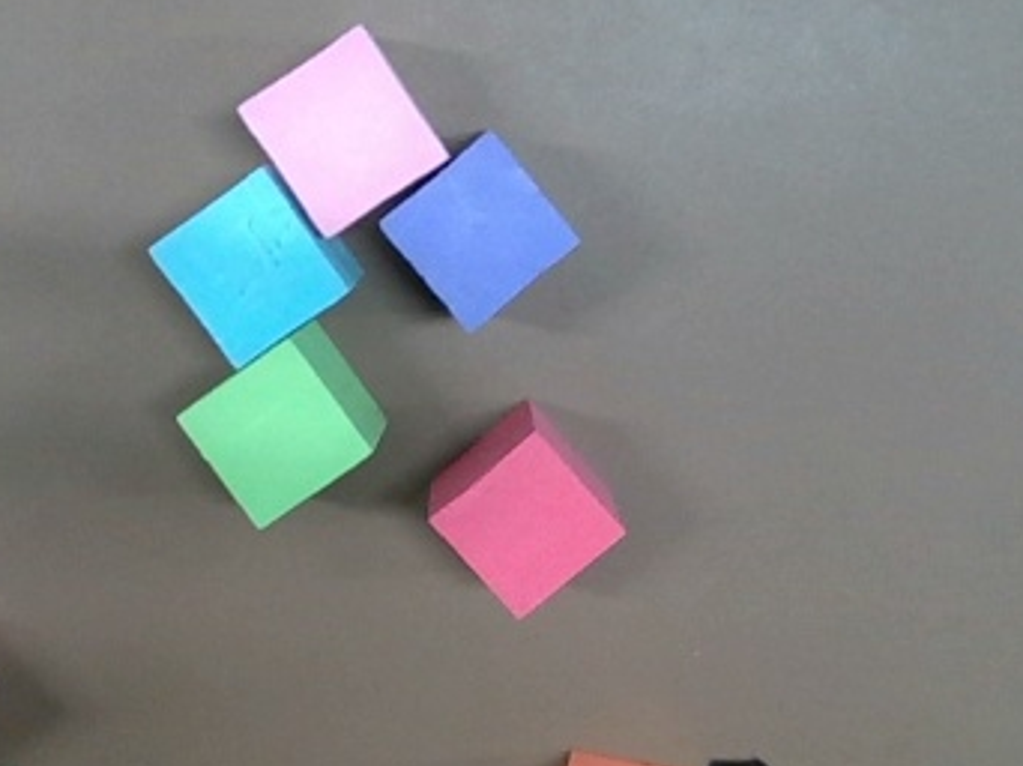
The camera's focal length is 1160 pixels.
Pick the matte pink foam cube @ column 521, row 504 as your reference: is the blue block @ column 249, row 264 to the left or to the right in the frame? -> Left
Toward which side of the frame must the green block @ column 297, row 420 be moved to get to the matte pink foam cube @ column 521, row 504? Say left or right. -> Right
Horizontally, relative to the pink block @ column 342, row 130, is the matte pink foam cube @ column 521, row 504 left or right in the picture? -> Right
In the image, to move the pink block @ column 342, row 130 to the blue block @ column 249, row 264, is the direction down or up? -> Down
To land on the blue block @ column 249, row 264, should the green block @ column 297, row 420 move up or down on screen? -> Up
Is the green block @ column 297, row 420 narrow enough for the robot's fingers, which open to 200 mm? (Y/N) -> Y
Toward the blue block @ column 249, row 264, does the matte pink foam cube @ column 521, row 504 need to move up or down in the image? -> Up
